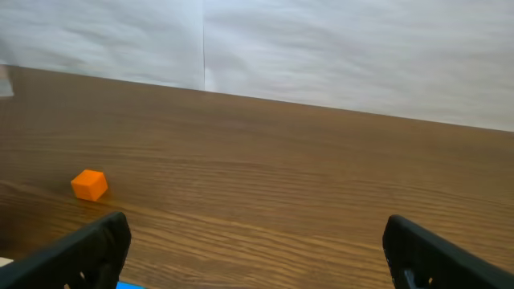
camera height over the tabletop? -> It's 25.1 cm up.
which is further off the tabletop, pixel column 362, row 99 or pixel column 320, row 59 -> Pixel column 320, row 59 is higher.
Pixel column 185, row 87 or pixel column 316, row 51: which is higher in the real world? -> Pixel column 316, row 51 is higher.
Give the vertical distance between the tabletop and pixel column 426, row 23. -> Its height is 19.9 cm.
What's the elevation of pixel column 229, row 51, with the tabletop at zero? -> Its height is 10.3 cm.
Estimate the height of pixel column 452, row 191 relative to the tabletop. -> It's 0.0 cm up.
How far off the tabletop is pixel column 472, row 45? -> Its height is 16.9 cm.
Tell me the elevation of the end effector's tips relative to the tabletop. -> I'd estimate 17.1 cm.
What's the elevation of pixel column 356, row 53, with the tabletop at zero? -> It's 13.0 cm up.
